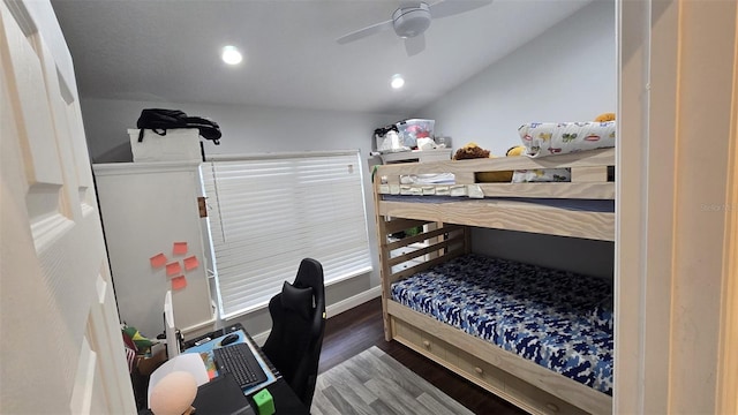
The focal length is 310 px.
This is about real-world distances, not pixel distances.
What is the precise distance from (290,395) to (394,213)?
1583 millimetres

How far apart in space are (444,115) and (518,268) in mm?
1729

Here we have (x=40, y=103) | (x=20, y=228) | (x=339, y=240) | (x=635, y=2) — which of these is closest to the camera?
(x=20, y=228)

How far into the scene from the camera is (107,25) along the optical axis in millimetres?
1498

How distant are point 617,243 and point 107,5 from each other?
207cm

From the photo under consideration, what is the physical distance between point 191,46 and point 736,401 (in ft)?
7.75

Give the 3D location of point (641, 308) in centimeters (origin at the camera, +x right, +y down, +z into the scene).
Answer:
(44, 16, 49)

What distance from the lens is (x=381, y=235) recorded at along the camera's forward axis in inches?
108

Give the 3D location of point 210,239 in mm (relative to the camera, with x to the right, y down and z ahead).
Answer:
(-1294, 259, 2523)

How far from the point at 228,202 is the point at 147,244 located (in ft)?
3.04

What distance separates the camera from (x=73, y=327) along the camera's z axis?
12.3 inches

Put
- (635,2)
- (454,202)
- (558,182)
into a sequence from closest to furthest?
(635,2), (558,182), (454,202)

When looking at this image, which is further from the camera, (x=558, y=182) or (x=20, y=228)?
(x=558, y=182)

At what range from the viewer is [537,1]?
2.11 m

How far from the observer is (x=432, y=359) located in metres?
2.41

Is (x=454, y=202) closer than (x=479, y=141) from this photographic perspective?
Yes

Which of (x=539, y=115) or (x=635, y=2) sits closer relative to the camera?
(x=635, y=2)

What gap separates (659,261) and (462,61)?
105 inches

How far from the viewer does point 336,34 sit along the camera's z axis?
1.97 m

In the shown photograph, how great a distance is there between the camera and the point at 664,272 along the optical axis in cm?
46

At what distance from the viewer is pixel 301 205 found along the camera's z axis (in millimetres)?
3014

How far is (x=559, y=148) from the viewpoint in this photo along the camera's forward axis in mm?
1373

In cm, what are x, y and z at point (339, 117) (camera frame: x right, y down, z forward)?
(-30, -93, 318)
